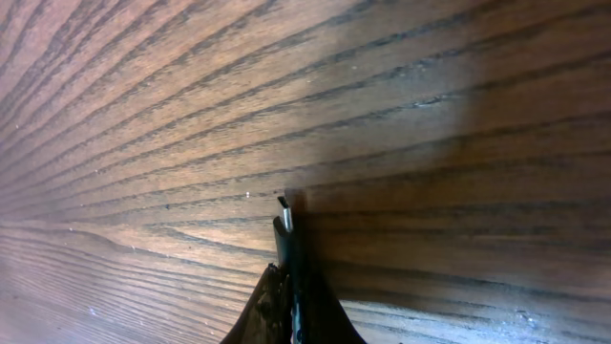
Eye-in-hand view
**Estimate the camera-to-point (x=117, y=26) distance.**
The depth is 98 mm.

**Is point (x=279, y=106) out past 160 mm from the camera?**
no

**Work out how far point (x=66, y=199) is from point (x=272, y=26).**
It's about 151 mm.

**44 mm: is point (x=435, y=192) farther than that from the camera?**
yes

